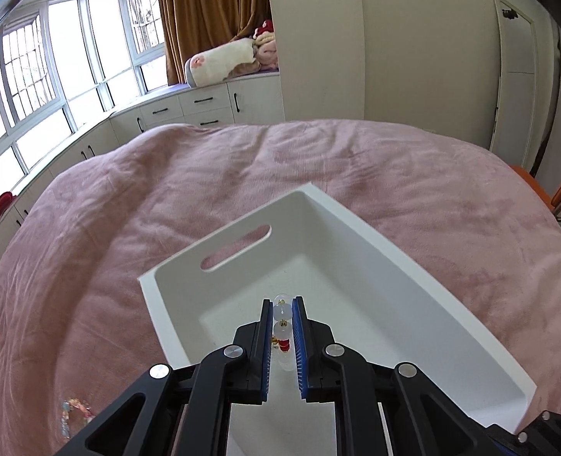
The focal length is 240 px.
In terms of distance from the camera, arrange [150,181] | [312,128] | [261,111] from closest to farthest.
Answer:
[150,181] → [312,128] → [261,111]

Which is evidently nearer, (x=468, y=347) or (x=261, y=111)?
(x=468, y=347)

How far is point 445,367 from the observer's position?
0.14 meters

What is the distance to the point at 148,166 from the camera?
45.2 cm

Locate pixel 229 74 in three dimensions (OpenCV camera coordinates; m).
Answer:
(-0.295, -0.925, 1.182)

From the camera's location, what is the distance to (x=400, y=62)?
0.78 m

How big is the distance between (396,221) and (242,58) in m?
1.31

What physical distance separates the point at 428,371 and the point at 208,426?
0.22 m

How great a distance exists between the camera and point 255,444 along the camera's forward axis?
143mm

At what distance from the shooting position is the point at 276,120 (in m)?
1.37

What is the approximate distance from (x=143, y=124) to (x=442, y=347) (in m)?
1.96

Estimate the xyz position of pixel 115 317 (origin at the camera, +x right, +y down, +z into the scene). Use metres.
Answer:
(-0.200, 0.103, 0.221)

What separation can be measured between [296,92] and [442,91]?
74.4 cm

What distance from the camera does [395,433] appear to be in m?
0.05

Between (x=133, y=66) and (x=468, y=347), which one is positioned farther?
(x=133, y=66)

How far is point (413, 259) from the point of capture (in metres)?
0.26

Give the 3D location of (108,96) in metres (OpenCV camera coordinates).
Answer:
(-1.870, -1.505, 1.799)

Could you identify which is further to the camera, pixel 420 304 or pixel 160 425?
pixel 420 304

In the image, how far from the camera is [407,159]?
0.41m

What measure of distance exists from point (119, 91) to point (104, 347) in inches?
108.62

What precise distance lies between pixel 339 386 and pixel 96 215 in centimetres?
44.7

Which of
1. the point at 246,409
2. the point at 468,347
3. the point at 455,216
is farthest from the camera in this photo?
the point at 455,216

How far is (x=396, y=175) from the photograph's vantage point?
14.73 inches
